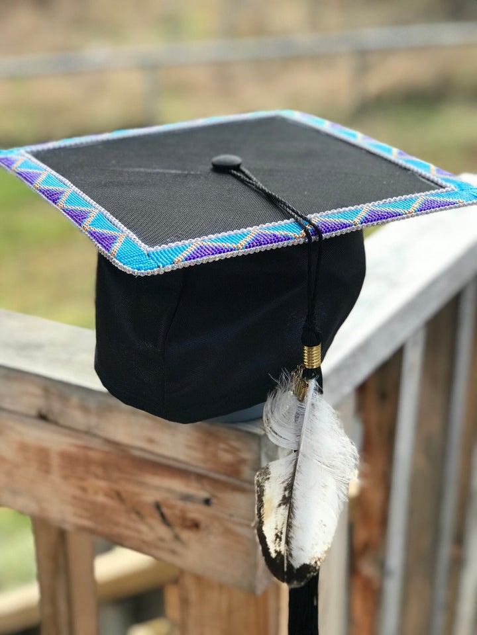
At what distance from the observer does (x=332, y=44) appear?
21.2ft

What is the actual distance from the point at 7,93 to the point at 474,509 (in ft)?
17.9

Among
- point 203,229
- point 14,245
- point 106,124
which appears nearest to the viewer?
point 203,229

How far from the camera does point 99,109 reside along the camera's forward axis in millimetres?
6508

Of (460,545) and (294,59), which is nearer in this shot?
(460,545)

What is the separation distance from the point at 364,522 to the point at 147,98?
525 centimetres

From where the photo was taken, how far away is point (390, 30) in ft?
30.0

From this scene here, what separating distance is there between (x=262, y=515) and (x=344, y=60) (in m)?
6.45

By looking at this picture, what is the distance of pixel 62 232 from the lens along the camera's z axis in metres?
4.75

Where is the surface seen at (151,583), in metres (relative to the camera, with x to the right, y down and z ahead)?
(-0.20, 0.60, 1.85)

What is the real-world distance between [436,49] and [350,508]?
643 centimetres

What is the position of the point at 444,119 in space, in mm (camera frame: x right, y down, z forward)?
(1651, -1588, 6551)

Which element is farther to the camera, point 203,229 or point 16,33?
point 16,33

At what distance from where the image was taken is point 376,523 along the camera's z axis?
1.32 meters

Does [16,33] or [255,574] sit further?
[16,33]

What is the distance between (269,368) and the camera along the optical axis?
2.46 feet

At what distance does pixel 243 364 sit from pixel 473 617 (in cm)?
118

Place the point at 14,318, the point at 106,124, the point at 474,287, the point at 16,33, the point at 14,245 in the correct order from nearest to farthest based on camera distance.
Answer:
the point at 14,318, the point at 474,287, the point at 14,245, the point at 106,124, the point at 16,33

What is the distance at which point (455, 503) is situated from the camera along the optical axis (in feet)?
5.07

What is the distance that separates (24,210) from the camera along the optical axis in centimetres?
493

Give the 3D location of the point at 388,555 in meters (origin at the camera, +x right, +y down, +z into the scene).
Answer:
(0.24, 0.38, 1.31)

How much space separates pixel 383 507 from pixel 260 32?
8919 mm

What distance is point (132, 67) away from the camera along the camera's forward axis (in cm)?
600
